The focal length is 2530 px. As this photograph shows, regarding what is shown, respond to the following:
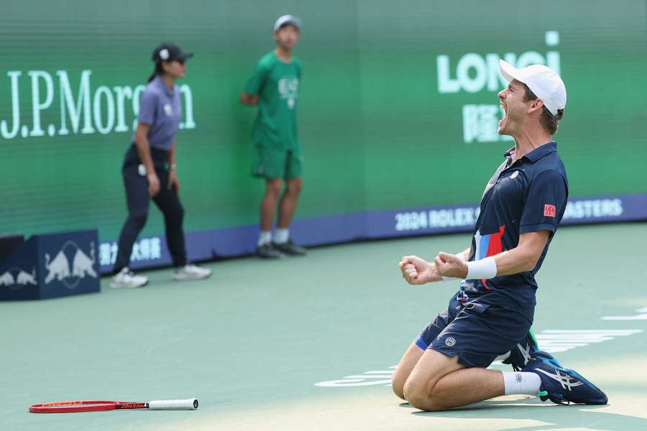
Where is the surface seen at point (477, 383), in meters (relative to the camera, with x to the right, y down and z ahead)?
(0.60, 0.65, 9.88)

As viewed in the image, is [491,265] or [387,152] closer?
[491,265]

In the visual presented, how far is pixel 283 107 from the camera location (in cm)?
2267

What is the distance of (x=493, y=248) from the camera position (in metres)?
10.0

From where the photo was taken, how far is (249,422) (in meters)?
9.86

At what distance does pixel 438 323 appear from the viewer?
10.5 meters

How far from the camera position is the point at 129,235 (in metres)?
19.4

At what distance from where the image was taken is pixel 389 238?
84.6 feet

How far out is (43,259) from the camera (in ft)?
59.9

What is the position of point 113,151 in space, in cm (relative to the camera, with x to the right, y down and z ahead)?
(-174, -53, 2092)

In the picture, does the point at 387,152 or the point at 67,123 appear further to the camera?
the point at 387,152

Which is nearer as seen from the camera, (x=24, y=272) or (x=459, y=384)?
(x=459, y=384)

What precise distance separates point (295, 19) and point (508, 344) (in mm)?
12388

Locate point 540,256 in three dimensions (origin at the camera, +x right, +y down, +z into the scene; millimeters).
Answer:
(843, 157, 9820)

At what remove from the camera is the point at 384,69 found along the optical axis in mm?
25234

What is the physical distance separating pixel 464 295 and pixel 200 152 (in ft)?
40.3

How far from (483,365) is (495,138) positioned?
1618 centimetres

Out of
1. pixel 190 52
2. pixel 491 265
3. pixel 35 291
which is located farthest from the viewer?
pixel 190 52

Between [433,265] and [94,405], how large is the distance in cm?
177

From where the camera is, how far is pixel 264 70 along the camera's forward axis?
2239 cm

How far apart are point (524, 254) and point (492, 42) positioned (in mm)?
16539

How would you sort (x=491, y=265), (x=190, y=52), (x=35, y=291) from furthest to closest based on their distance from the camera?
(x=190, y=52), (x=35, y=291), (x=491, y=265)

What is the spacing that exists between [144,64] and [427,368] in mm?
11846
